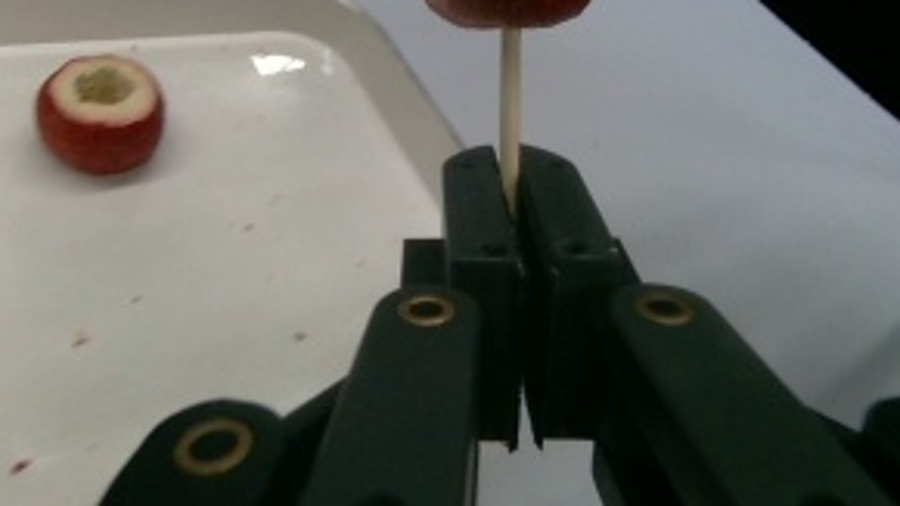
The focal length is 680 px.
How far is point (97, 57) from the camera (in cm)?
17.7
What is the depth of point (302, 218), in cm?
19.2
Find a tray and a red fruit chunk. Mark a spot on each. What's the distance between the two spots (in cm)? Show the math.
Tray: pixel (72, 302), depth ≈ 15.3 cm
Red fruit chunk: pixel (100, 107), depth ≈ 16.8 cm
Difference across the image ≈ 4.6 cm
Depth difference = 16.8 - 15.3 = 1.5 cm
Straight-line distance = √(difference across the image² + depth difference²) = √(4.6² + 1.5²) = 4.8 cm
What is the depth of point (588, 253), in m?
0.075
